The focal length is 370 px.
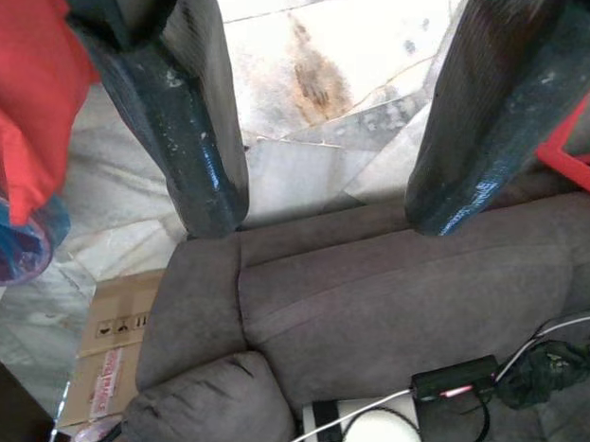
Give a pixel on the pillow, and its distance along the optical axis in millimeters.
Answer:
[212, 405], 666 millimeters

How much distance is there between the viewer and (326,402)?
93.7cm

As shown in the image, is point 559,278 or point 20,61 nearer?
point 20,61

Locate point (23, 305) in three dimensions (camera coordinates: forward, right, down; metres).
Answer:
(1.213, -0.889, 0.276)

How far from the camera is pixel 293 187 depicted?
40.49 inches

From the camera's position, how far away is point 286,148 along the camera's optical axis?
943 mm

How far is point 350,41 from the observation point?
0.788m

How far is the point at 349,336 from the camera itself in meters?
0.772

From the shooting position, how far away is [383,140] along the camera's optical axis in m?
0.963

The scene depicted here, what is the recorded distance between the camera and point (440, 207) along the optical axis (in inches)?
3.29

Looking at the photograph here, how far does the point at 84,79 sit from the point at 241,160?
23.73 inches

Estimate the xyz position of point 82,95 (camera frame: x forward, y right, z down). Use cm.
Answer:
(55.8, -31.7, -18.9)

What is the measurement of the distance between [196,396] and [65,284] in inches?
29.70

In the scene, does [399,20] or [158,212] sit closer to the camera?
[399,20]

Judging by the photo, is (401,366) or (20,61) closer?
(20,61)

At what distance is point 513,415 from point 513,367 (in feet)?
0.653

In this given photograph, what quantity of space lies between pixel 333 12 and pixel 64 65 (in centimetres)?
50.6

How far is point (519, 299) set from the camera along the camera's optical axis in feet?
2.557
